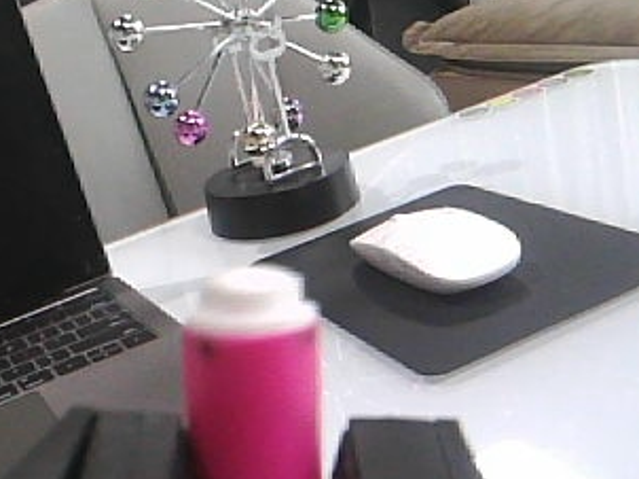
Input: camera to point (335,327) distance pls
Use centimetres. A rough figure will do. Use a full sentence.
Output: The distance between the lens and point (335,327) is 53 centimetres.
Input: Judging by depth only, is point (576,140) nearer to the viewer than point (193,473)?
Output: no
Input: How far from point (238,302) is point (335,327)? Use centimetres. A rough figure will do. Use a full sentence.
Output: The Euclidean distance from point (335,327) to point (238,302) measures 42 centimetres.
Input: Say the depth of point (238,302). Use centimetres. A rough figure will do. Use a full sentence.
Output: Point (238,302) lies at roughly 10 centimetres from the camera.
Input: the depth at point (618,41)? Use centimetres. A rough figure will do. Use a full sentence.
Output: From the viewpoint of this photo, point (618,41) is 141 centimetres away.
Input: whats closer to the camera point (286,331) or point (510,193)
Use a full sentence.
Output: Looking at point (286,331) and point (510,193), the camera sits closer to point (286,331).
